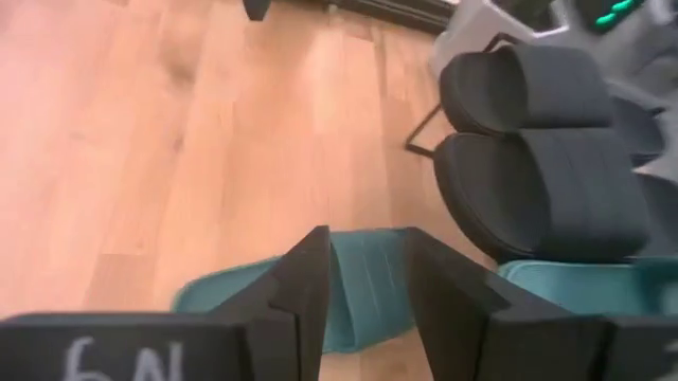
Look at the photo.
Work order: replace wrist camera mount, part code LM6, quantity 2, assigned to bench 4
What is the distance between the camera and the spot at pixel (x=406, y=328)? Approximately 303 mm.
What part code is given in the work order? LM6
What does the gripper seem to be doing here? It seems to be reaching for a teal sandal, perhaps to pick it up or tidy it.
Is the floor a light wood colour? Yes, it is.
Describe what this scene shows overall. Black and teal slide sandals lie on a light wooden floor, with the black ones on the right and the teal ones near the bottom. Dark gripper fingers reach in from the bottom edge. A blurry white object with a glowing green light is in the top right corner.
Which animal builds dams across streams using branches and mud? The beaver
